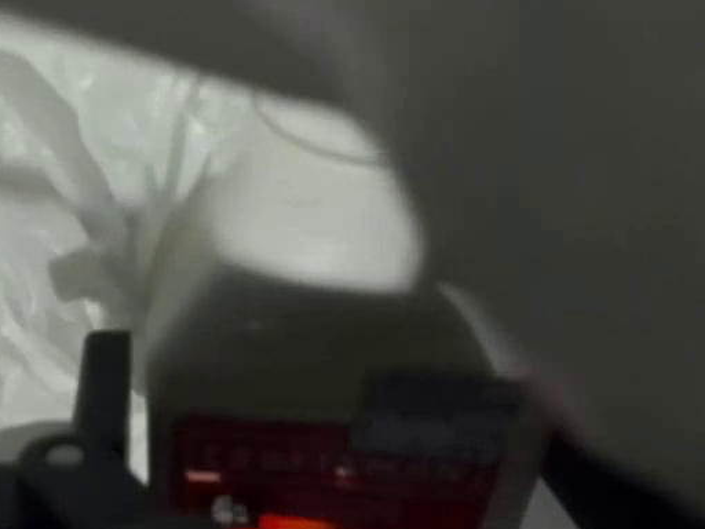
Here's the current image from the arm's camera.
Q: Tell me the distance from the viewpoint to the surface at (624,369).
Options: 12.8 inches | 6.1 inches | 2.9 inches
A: 6.1 inches
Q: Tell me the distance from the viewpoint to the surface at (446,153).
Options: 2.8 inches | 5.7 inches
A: 5.7 inches
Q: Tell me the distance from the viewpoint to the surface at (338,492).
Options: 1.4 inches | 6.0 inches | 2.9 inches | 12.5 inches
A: 6.0 inches
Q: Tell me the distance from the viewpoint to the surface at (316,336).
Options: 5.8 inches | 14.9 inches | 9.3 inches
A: 5.8 inches
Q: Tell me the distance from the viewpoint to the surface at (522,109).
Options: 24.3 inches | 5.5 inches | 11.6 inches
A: 5.5 inches
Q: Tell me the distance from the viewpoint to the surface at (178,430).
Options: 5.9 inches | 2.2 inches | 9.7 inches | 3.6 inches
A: 5.9 inches
